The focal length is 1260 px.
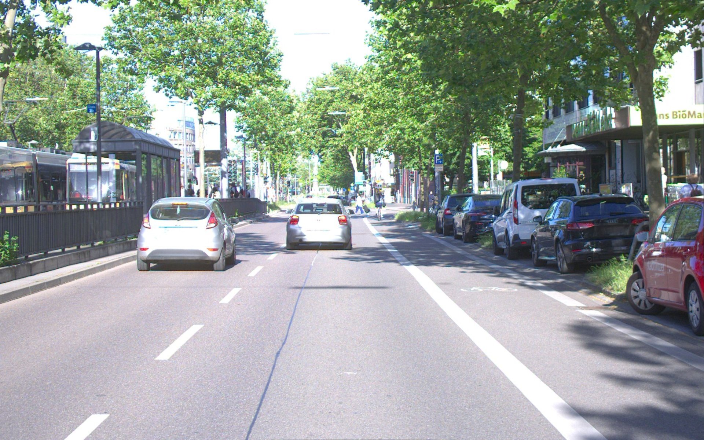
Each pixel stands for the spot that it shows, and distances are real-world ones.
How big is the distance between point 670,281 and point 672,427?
6.68 m

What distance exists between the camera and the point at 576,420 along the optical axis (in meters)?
8.36

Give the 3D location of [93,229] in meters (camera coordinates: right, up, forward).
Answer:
(-5.28, -0.29, 25.90)

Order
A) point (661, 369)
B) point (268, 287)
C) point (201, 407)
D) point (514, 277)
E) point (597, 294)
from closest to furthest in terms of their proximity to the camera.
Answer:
point (201, 407) < point (661, 369) < point (597, 294) < point (268, 287) < point (514, 277)

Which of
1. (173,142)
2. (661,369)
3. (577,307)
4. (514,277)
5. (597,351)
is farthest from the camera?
(173,142)

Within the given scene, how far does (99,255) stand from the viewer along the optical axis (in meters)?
25.6

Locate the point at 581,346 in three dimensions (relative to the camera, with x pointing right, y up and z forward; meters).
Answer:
(2.29, -1.28, 12.40)

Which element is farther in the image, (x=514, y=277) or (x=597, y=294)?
(x=514, y=277)

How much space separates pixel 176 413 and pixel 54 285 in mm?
11477

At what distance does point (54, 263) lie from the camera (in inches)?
854

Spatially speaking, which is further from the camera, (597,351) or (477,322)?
(477,322)

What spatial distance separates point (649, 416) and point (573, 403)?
2.30 feet

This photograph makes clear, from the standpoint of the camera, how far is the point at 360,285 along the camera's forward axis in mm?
20021

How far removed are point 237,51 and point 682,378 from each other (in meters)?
45.8

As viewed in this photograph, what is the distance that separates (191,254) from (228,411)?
48.4ft

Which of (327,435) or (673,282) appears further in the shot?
(673,282)

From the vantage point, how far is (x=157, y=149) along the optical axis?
3513cm

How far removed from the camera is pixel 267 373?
10505 mm

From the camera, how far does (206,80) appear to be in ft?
180

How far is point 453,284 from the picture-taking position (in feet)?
66.1

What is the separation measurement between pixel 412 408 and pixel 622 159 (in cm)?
6074

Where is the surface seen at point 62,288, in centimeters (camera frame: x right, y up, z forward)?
(-436, -111, 1909)

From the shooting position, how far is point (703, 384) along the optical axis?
9.92 m
